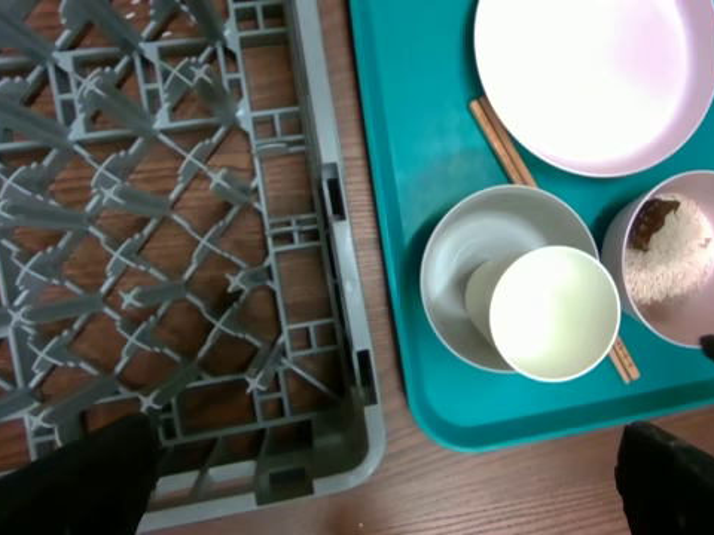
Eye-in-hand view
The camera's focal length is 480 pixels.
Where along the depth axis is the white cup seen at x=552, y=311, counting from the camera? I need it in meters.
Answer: Around 0.264 m
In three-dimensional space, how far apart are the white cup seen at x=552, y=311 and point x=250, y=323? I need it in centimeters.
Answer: Around 19.4 cm
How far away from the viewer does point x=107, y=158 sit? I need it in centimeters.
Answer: Around 30.2 cm
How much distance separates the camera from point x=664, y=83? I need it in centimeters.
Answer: Around 34.4 cm
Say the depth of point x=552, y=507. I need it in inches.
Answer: Around 14.1 in
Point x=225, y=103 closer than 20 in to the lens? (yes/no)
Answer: Yes
